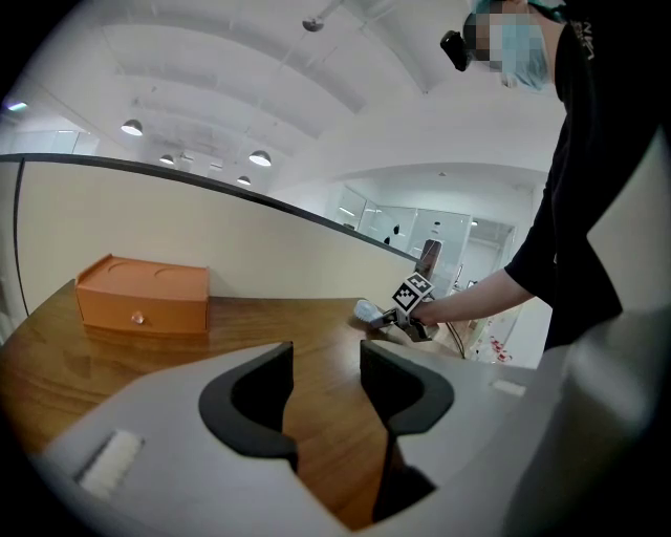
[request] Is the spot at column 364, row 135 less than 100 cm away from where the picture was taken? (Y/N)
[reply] N
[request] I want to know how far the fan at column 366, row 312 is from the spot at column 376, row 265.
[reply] 316 mm
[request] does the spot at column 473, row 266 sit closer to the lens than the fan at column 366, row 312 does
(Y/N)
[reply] N
